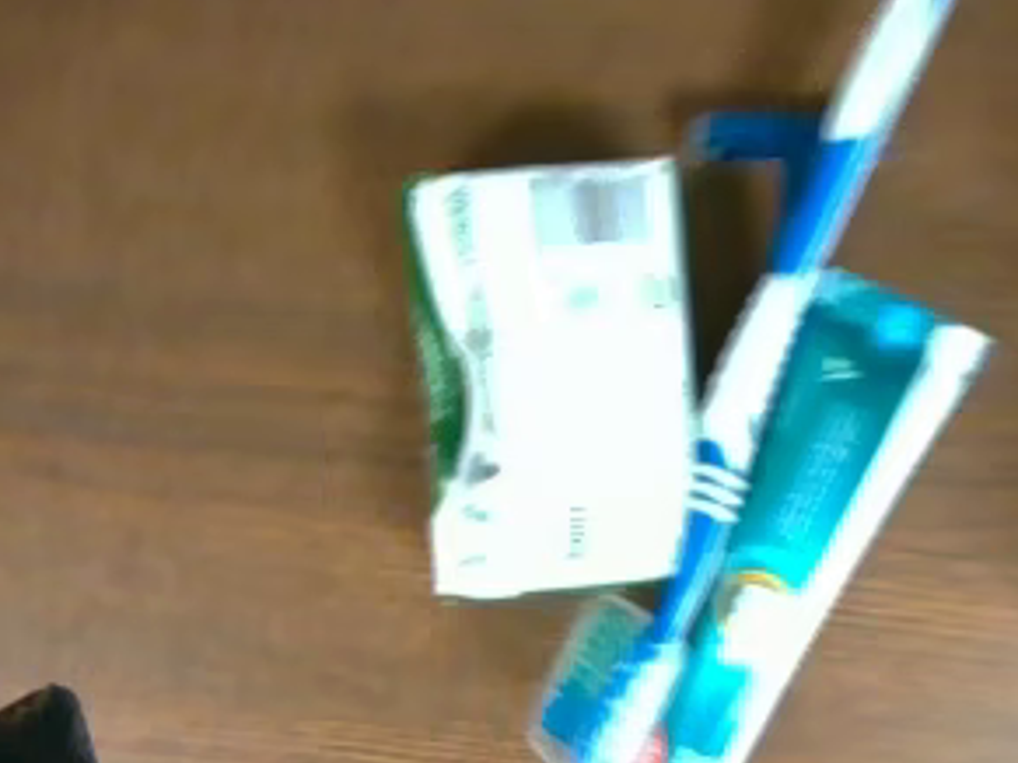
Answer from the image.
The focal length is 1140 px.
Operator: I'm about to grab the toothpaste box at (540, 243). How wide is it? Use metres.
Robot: Somewhere near 0.06 m.
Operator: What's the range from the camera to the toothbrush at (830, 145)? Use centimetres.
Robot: I'd say 24 cm.
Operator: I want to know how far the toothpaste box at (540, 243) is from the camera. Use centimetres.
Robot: It's roughly 22 cm from the lens.
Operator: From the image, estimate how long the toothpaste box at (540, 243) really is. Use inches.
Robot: It's about 3 in long.
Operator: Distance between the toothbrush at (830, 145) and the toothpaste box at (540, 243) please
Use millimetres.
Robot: 64 mm or so.
